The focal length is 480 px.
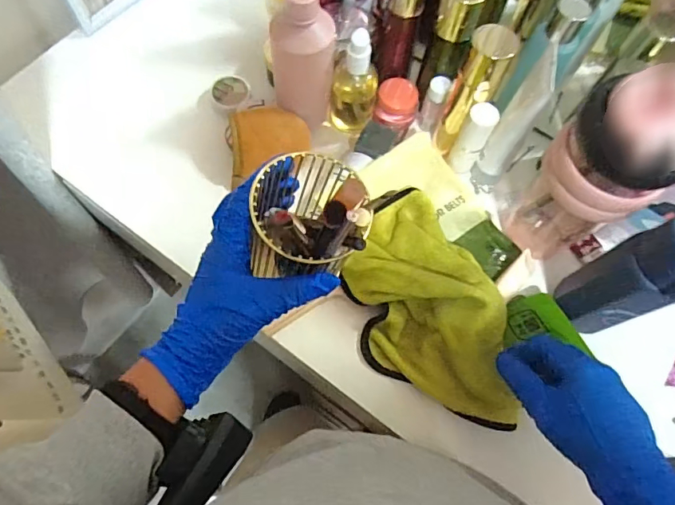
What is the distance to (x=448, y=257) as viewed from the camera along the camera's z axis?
0.47 metres

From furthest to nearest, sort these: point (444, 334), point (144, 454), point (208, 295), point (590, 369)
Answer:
point (444, 334) > point (590, 369) > point (208, 295) > point (144, 454)

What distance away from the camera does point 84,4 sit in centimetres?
57.7

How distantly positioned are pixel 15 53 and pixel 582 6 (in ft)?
2.05

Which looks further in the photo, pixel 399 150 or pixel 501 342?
pixel 399 150

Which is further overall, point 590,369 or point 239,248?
point 590,369

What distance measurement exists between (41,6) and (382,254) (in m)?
0.50

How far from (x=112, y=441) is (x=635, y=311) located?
16.17 inches

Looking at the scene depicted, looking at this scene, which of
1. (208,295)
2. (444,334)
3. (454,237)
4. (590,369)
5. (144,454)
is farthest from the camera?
(454,237)

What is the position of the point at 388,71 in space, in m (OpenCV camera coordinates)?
(0.061, -0.216, 0.567)

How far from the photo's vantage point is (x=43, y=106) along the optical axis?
54.7 cm

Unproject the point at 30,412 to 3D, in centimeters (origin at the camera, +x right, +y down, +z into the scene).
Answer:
(-26.0, 13.6, 40.4)

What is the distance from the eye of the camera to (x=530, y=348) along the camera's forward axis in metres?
0.39

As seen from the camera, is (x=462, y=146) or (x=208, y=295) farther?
(x=462, y=146)

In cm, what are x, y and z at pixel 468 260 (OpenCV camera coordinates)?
(12.9, 0.7, 46.8)

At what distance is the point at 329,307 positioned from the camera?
491 millimetres

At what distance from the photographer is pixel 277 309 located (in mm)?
319

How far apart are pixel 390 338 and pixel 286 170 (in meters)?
0.22

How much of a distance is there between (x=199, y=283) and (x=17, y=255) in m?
0.52

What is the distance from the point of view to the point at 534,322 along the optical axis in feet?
1.55

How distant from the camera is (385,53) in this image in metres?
0.55

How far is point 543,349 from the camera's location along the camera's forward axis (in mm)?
382

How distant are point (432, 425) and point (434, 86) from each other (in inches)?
13.91
